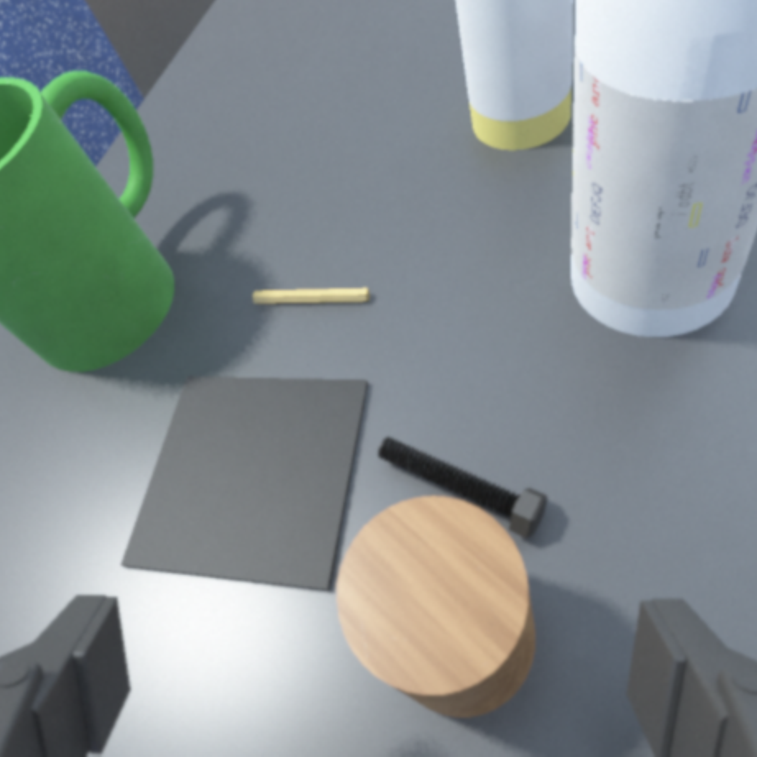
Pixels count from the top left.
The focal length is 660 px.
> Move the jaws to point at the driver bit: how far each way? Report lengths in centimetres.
left by 2.6 centimeters, up by 3.6 centimeters
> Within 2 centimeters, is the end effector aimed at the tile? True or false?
false
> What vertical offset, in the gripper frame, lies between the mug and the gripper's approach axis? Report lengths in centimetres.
up by 7.0 centimeters
